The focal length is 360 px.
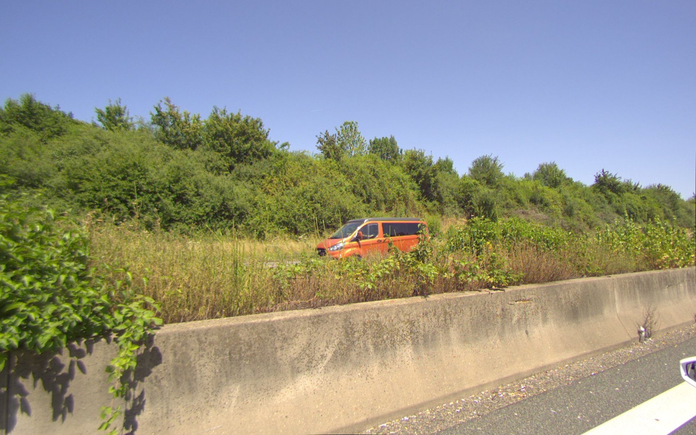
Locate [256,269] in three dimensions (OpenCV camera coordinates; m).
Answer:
(-3.60, 1.80, 13.55)

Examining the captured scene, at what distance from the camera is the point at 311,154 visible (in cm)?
3076

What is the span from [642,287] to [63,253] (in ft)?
22.7

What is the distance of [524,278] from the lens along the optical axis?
417 centimetres

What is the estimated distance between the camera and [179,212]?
2185cm

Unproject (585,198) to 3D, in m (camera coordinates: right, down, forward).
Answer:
(33.50, -2.96, 50.94)

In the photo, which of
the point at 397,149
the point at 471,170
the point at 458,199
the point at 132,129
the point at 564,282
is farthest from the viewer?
the point at 397,149

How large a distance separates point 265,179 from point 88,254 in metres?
25.4

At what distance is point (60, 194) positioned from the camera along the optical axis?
20.6 meters

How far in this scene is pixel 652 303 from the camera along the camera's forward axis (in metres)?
5.33

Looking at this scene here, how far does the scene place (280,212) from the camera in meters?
25.1

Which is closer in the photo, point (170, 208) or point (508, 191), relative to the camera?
point (170, 208)

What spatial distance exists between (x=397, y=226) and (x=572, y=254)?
31.7 ft

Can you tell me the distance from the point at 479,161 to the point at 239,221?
106 ft

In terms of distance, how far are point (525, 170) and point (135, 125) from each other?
52.1 metres

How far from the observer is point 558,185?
47370 millimetres

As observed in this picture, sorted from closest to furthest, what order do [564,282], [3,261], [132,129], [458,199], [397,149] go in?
[3,261]
[564,282]
[132,129]
[458,199]
[397,149]

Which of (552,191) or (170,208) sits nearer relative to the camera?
(170,208)

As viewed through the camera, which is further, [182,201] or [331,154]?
[331,154]

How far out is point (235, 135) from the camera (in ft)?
90.8

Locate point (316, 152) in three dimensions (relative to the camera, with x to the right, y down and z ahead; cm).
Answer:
(-284, -536, 2932)

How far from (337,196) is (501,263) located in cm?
2279

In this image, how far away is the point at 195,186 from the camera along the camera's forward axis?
74.5 ft
